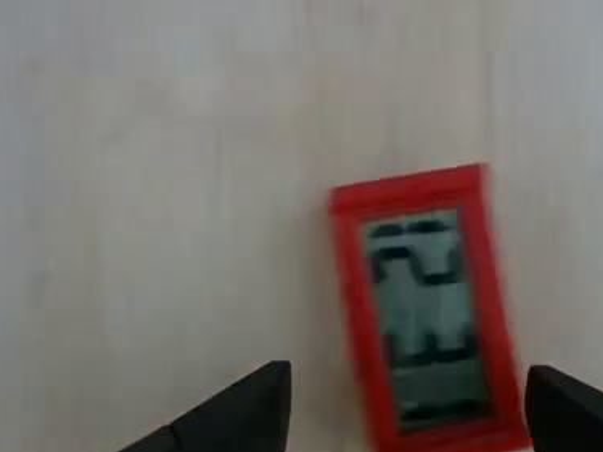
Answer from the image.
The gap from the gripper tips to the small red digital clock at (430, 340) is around 1.1 centimeters.
